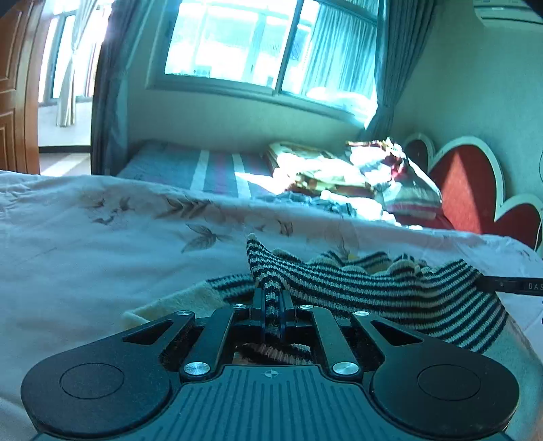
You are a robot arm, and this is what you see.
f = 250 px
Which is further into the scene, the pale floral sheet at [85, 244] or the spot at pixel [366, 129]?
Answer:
spot at pixel [366, 129]
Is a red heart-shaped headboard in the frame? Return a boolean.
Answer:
True
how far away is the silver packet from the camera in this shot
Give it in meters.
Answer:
Silver packet not visible
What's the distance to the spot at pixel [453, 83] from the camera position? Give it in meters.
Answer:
1.32
